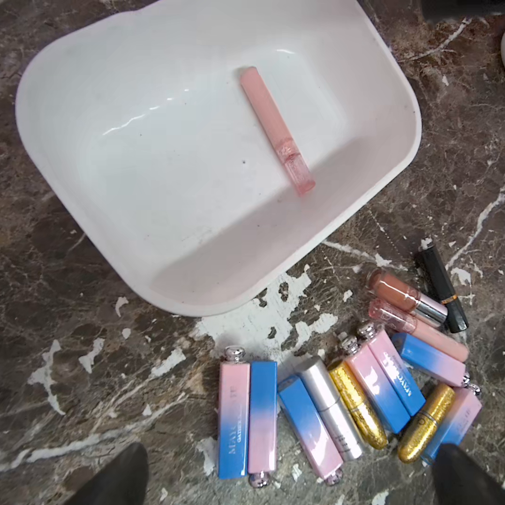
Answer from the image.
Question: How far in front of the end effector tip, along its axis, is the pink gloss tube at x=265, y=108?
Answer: Moving straight along its axis, the tool tip reaches the level of the pink gloss tube at x=265, y=108 after 22.4 cm.

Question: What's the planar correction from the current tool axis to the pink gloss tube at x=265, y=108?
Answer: To center the pink gloss tube at x=265, y=108 on the tool axis, the gripper moves 2.0 cm to the left and 8.9 cm up.

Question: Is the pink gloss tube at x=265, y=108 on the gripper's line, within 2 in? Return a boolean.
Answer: False

